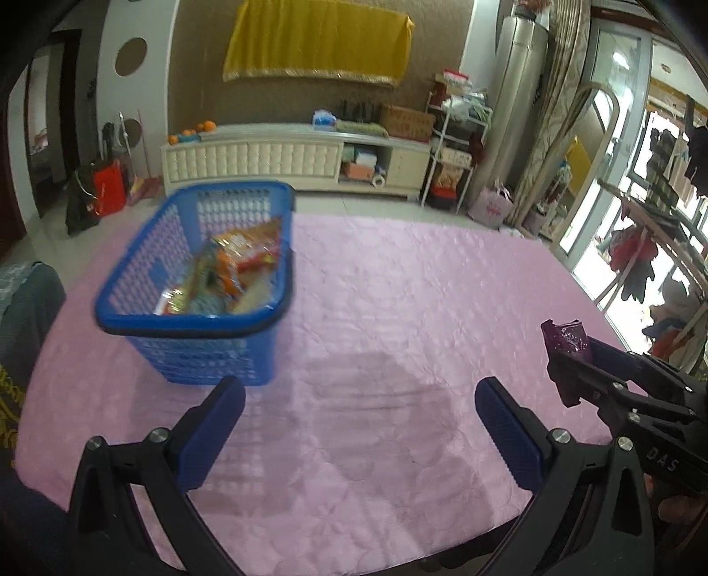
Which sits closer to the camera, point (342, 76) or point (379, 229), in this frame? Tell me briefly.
It looks like point (379, 229) is nearer.
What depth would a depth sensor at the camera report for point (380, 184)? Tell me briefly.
It's roughly 163.1 cm from the lens.
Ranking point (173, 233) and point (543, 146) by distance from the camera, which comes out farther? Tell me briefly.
The more distant is point (543, 146).
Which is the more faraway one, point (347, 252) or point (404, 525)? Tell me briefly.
I'd go with point (347, 252).
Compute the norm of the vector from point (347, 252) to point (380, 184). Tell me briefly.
Looks like 134.4 cm.
